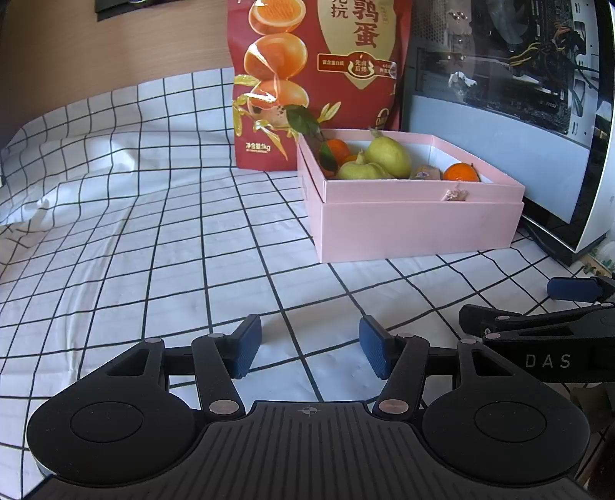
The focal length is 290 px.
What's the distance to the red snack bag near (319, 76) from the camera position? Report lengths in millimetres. It's roughly 329 mm from the lens.
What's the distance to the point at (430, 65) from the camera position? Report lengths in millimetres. It's roughly 390 mm from the lens.
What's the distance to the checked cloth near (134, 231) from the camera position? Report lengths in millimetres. It's roughly 269 mm from the lens.
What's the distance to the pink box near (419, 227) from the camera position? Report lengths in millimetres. It's roughly 219 mm from the lens.
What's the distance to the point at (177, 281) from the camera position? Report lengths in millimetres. It's roughly 205 mm from the lens.
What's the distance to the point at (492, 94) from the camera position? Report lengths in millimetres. It's roughly 304 mm from the lens.
